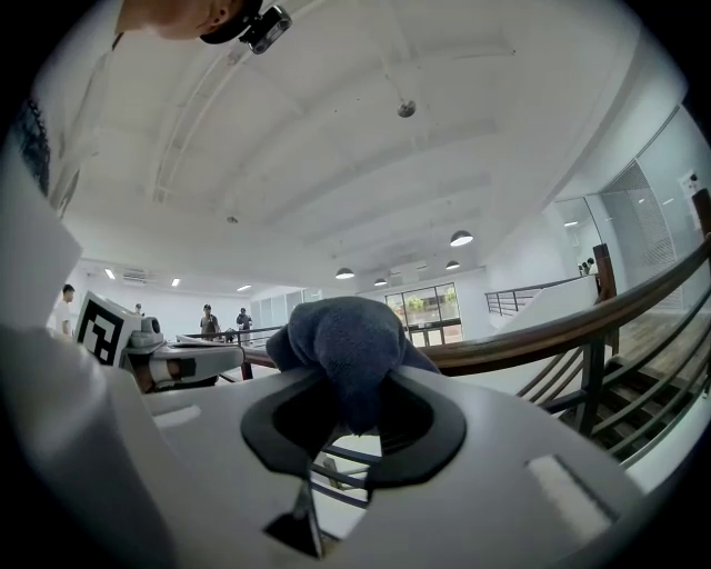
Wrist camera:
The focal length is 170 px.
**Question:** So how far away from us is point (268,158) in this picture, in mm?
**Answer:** 2302 millimeters

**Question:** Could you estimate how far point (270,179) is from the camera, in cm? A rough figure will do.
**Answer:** 279 centimeters

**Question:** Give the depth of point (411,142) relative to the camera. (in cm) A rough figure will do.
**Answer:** 257 centimeters

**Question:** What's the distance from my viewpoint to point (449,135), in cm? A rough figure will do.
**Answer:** 237 centimeters

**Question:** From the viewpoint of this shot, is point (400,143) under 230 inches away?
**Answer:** yes

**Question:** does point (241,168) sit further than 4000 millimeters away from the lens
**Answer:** no

